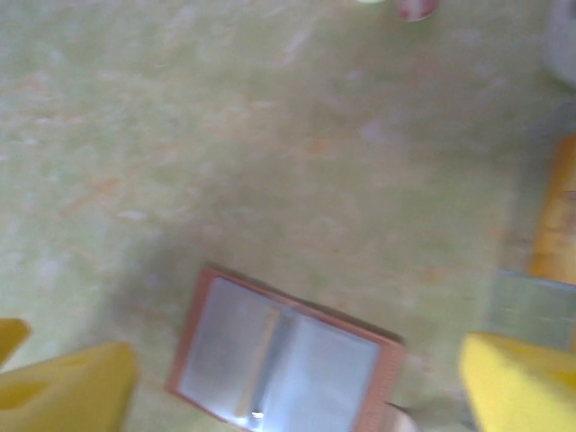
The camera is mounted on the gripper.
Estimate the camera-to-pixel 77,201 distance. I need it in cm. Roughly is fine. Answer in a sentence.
It's roughly 34 cm from the lens.

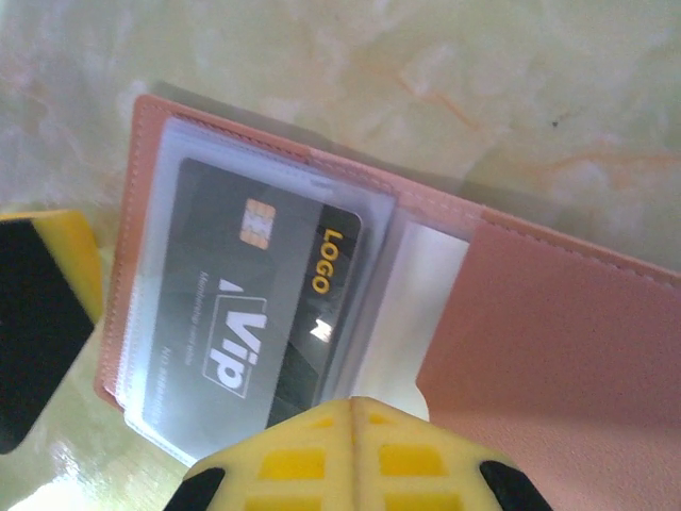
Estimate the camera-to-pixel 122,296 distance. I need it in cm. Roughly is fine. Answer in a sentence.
It's roughly 14 cm from the lens.

